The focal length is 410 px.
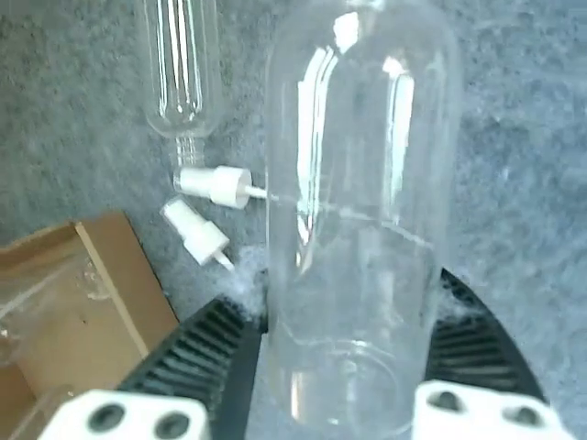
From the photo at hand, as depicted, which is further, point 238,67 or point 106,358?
point 106,358

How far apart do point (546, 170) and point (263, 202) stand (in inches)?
5.90

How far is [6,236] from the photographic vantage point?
11.48 inches

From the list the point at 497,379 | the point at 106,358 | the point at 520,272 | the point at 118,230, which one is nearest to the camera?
the point at 497,379

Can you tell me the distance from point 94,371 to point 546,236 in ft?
0.997

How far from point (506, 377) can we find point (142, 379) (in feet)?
0.241

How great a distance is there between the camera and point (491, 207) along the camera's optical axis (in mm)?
218

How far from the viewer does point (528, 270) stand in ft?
0.728

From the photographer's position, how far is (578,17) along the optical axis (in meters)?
0.191

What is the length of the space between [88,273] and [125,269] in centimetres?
5.5

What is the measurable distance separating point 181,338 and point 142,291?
167mm

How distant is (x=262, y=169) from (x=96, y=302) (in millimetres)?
152

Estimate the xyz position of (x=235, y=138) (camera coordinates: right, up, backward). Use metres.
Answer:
(-0.034, 0.047, -0.240)

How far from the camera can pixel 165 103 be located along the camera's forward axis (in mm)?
245

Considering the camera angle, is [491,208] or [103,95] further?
[103,95]

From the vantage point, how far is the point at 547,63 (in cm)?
19.8

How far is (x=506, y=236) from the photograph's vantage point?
220 millimetres

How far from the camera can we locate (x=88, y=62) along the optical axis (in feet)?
0.820

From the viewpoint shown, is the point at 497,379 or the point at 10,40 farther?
the point at 10,40

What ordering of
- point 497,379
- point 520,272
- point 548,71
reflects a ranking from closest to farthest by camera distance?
1. point 497,379
2. point 548,71
3. point 520,272

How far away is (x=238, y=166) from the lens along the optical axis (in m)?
0.244

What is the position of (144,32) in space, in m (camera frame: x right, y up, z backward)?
(-0.085, 0.107, -0.238)

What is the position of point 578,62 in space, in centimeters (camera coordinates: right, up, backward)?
(13.5, 7.4, -19.5)
